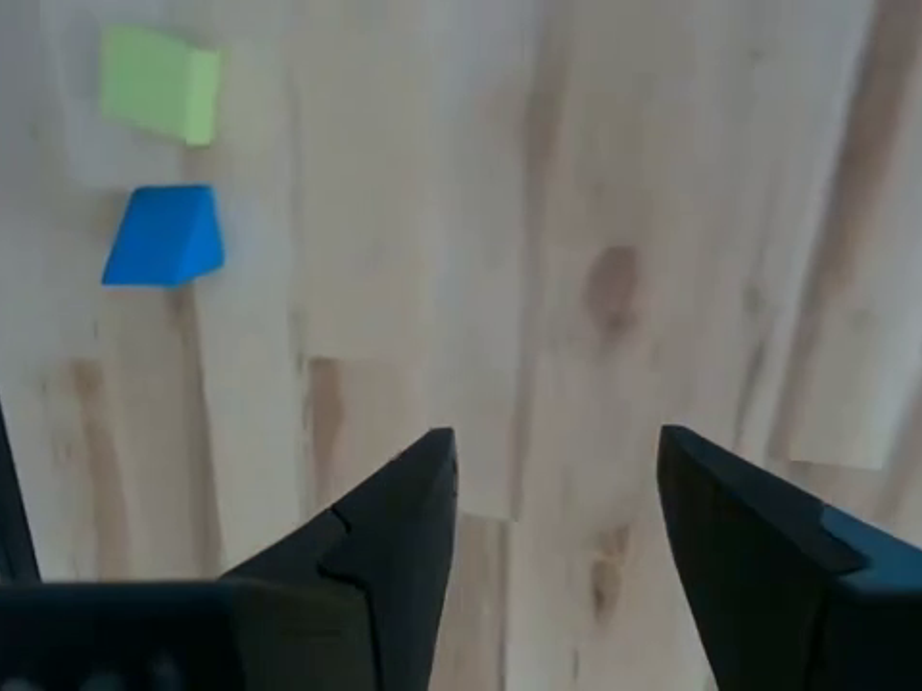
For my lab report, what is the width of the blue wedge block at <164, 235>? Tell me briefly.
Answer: Looks like 0.034 metres.
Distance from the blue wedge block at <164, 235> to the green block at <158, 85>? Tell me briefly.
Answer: About 0.051 metres.
